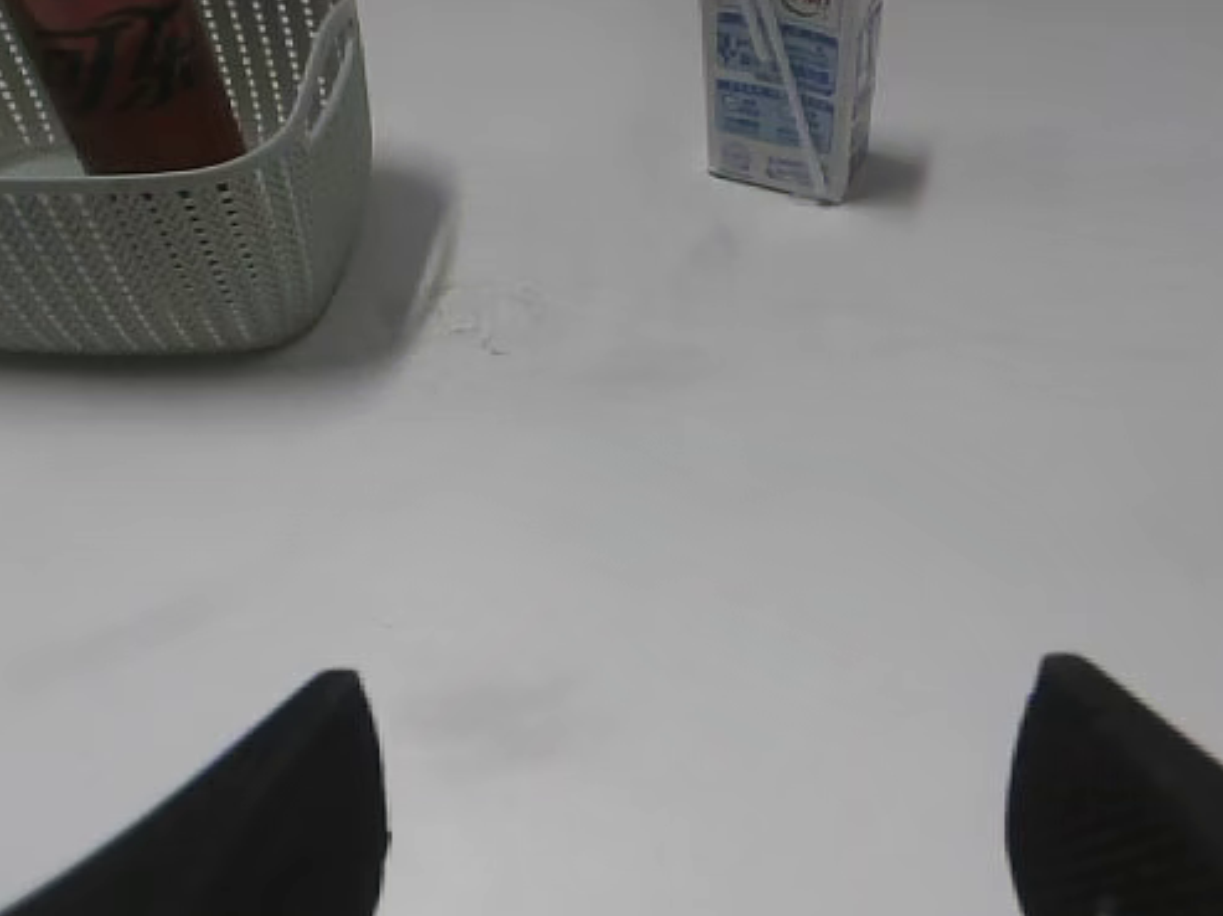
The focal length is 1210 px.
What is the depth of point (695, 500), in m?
0.43
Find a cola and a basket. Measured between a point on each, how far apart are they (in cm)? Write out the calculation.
Cola: pixel (127, 70), depth ~ 39.8 cm
Basket: pixel (164, 254), depth ~ 41.7 cm
Offset in the image plane ~ 5.6 cm
Depth offset = 41.7 - 39.8 = 1.9 cm
Distance = sqrt(offset in the image plane**2 + depth offset**2) = sqrt(5.6**2 + 1.9**2) = 5.9 cm
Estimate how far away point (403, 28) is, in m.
0.62
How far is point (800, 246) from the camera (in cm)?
51.5
